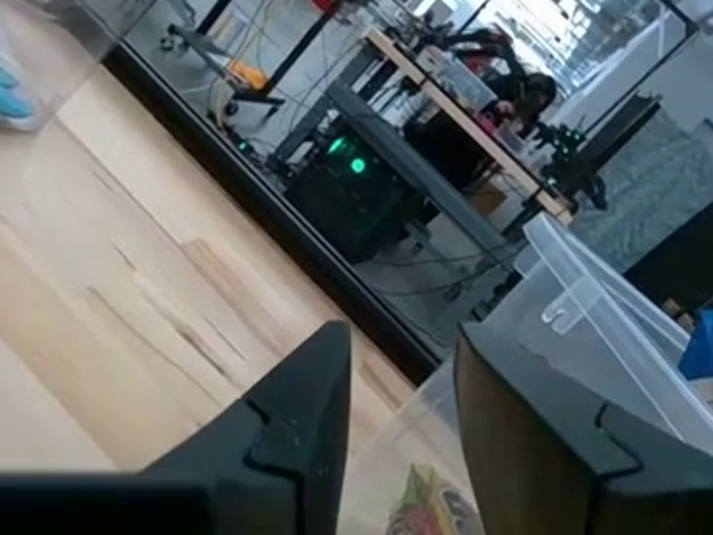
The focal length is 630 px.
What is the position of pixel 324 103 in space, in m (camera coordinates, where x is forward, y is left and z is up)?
(3.066, 0.158, 0.804)

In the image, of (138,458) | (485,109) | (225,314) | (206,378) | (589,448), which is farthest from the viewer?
(485,109)

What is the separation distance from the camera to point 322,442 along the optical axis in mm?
70

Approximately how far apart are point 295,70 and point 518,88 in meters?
1.206

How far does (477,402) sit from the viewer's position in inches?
3.66

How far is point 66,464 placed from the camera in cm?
20.0

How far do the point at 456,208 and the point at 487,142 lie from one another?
0.339 metres

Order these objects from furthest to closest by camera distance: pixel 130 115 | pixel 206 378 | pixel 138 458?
pixel 130 115 > pixel 206 378 > pixel 138 458

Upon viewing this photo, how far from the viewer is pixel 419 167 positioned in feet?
9.546

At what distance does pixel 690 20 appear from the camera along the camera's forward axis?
336.1 cm

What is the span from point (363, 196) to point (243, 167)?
2.504m

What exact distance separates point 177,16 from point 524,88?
6.350 feet

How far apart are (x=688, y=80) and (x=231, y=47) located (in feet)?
8.963

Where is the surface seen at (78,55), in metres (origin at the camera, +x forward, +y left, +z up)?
(0.289, 0.131, 0.100)

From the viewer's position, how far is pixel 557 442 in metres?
0.068

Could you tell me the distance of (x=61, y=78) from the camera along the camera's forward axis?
0.976 feet

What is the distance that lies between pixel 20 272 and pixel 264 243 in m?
0.191

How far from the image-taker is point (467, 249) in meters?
3.472

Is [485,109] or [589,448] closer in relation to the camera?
[589,448]

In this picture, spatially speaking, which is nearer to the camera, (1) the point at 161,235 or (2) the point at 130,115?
(1) the point at 161,235

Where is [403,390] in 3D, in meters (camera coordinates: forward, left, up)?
(0.408, -0.030, -0.078)

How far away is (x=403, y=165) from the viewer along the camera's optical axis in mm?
2846
